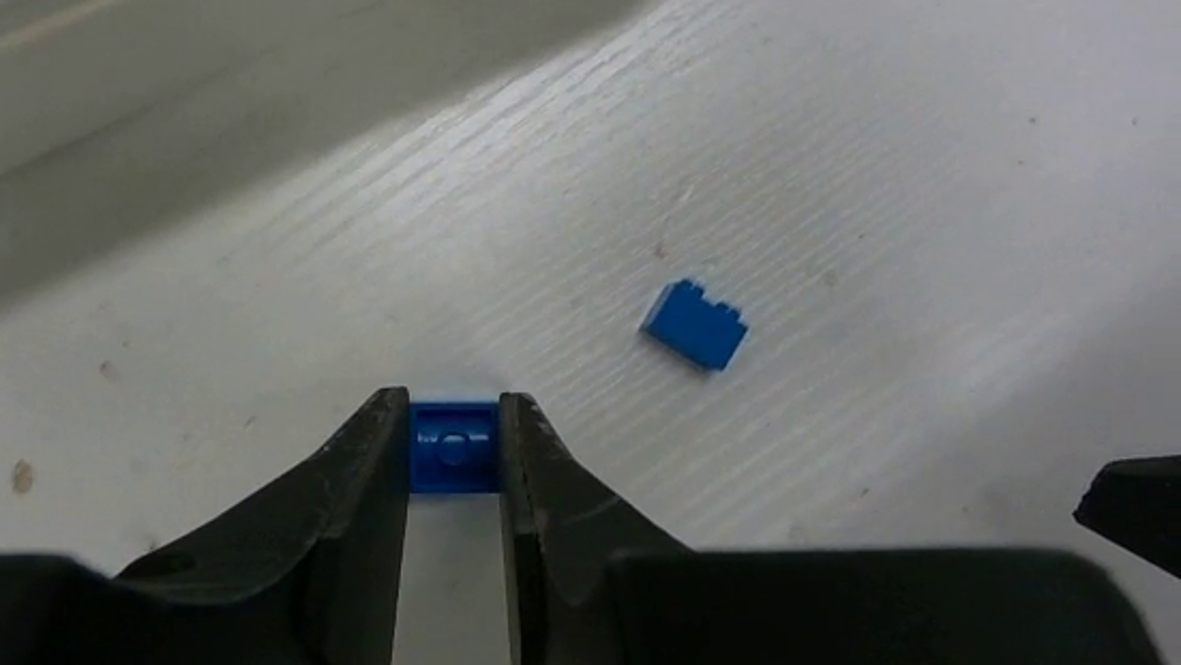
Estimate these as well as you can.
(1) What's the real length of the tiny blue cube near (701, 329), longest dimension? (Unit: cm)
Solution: Roughly 1.6 cm.
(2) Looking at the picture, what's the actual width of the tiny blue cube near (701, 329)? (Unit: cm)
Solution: Somewhere near 1.1 cm.
